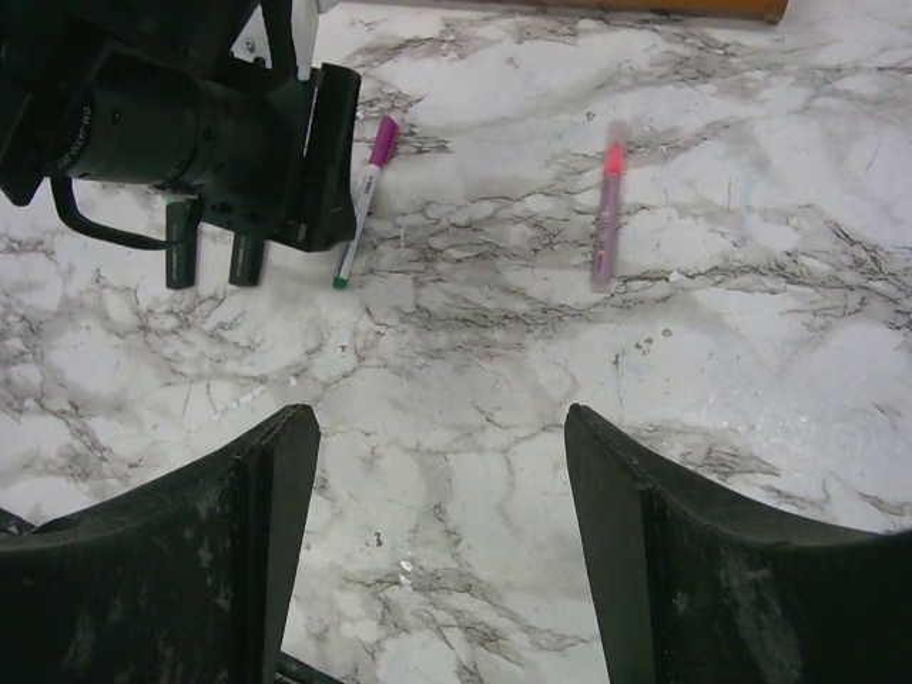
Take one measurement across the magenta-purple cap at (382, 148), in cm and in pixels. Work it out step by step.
Physical span ≈ 3.9 cm
Edge pixels: (378, 166), (391, 118)
Span in the image = √((391 - 378)² + (166 - 118)²) = 50 px
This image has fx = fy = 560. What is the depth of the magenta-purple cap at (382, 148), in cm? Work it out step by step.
Distance = focal length · physical span / span in the image = 560 · 3.9 / 50 = 43.7 cm
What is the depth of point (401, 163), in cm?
43.4
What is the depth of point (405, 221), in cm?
42.1
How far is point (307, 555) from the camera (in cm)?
38.7
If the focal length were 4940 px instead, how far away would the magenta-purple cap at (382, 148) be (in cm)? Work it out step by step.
Distance = focal length · physical span / span in the image = 4940 · 3.9 / 50 = 385.3 cm
